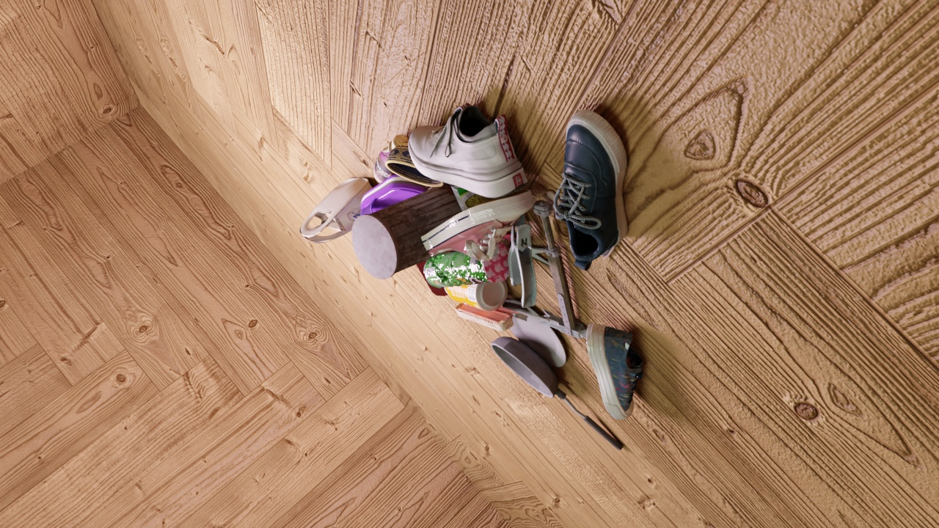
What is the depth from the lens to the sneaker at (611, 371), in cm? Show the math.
Opposite edges: (595, 323), (623, 419)
Real size across the view ~ 17.4 cm
Apparent size = sqrt((623 - 595)**2 + (419 - 323)**2) = 100 px
Focal length ~ 670 px
Distance from the camera = focal length * real size / apparent size = 670 * 17.4 / 100 = 116.6 cm
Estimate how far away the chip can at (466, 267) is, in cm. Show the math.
Opposite edges: (424, 276), (508, 256)
Real size across the view ~ 16.7 cm
Apparent size = sqrt((508 - 424)**2 + (276 - 256)**2) = 86 px
Distance from the camera = focal length * real size / apparent size = 670 * 16.7 / 86 = 130.1 cm
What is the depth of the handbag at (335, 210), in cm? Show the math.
Opposite edges: (367, 178), (314, 242)
Real size across the view ~ 19.9 cm
Apparent size = sqrt((367 - 314)**2 + (242 - 178)**2) = 83 px
Distance from the camera = focal length * real size / apparent size = 670 * 19.9 / 83 = 160.6 cm
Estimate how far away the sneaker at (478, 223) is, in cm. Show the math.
Opposite edges: (423, 243), (536, 201)
Real size across the view ~ 19.6 cm
Apparent size = sqrt((536 - 423)**2 + (243 - 201)**2) = 121 px
Distance from the camera = focal length * real size / apparent size = 670 * 19.6 / 121 = 108.5 cm
